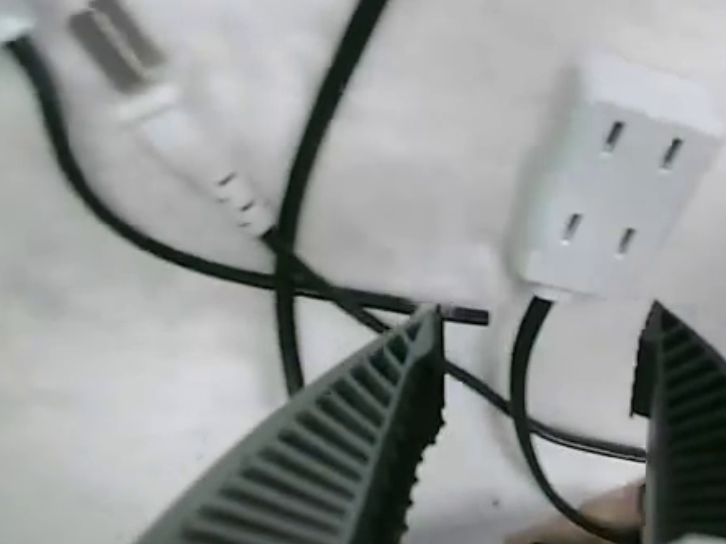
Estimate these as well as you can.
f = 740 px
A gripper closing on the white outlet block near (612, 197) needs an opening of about 3.4 cm.
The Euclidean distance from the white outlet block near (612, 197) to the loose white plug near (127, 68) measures 9.7 cm.
